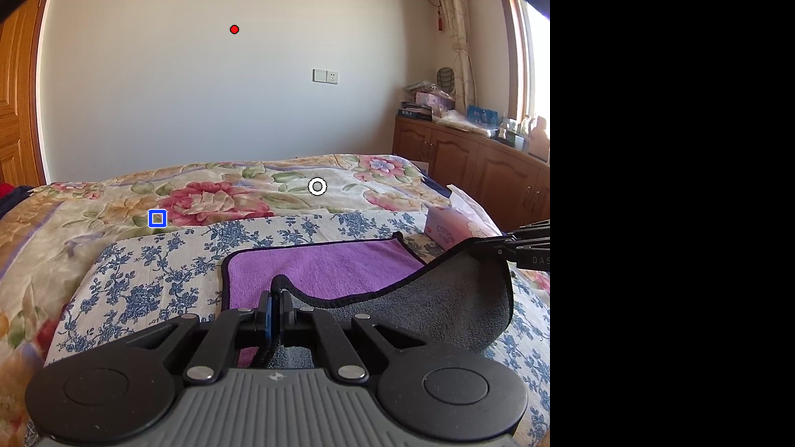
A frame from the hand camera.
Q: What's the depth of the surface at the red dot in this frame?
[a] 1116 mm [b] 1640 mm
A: [a]
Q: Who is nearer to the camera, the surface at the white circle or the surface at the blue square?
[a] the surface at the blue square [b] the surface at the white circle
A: [a]
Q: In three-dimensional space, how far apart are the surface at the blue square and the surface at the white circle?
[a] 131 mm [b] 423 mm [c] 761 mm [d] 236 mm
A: [b]
